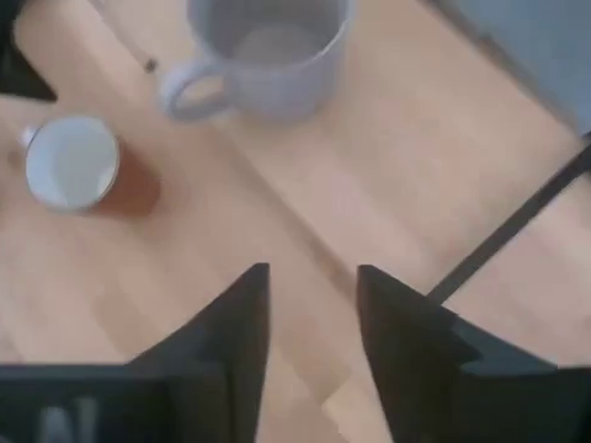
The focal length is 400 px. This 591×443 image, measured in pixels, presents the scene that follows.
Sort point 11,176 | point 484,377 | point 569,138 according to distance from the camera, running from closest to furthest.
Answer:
1. point 484,377
2. point 569,138
3. point 11,176

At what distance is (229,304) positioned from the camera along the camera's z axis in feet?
0.259

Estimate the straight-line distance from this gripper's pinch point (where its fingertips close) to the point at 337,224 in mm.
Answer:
191

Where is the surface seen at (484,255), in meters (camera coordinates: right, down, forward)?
(0.124, 0.022, 0.266)

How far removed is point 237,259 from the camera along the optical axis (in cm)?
44.7

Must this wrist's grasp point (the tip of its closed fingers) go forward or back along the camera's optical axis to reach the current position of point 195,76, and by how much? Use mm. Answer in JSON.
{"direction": "forward", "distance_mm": 125}

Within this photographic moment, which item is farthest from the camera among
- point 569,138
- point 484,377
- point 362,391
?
point 362,391

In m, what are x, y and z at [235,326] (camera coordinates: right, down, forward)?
(-0.010, 0.018, 0.069)

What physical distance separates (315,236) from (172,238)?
0.222 meters

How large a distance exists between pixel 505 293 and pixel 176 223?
14.44 inches

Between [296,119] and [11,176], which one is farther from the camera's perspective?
[11,176]

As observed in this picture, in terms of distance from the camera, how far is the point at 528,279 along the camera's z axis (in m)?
0.424

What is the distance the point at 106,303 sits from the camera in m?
0.447

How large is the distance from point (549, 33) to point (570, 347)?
1.395m

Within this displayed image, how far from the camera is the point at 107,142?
1.077 feet

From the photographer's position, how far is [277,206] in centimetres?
45.4

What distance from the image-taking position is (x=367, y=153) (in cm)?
30.5

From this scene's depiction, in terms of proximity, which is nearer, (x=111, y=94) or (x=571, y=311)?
(x=571, y=311)

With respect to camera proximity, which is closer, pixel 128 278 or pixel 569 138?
pixel 569 138

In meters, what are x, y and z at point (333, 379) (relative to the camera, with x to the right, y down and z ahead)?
(0.039, 0.166, 0.420)

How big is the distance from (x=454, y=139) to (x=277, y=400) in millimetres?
310

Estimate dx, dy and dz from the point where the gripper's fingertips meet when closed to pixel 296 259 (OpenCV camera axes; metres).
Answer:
(-0.007, 0.023, 0.334)

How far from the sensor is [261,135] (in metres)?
0.314

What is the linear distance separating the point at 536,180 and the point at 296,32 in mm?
211

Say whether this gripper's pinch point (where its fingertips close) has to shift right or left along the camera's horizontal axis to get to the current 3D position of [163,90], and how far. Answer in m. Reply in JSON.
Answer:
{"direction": "left", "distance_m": 0.086}

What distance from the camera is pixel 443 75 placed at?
30.9 centimetres

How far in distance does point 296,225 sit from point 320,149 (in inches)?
6.09
